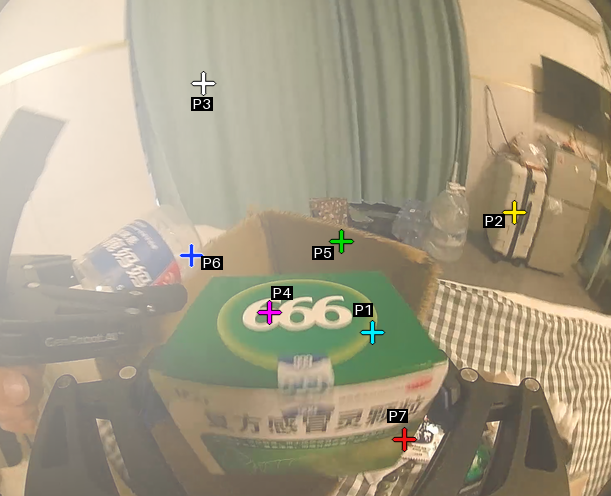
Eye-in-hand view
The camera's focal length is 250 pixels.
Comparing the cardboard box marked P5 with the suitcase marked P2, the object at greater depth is the suitcase.
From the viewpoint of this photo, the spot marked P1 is seven centimetres away.
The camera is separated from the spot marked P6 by sixteen centimetres.
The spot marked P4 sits eight centimetres from the camera.
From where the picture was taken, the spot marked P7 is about seven centimetres away.
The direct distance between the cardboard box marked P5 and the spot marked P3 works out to seventy-seven centimetres.
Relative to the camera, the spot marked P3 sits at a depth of sixty-six centimetres.
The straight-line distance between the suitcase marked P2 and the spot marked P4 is one hundred fifty-eight centimetres.
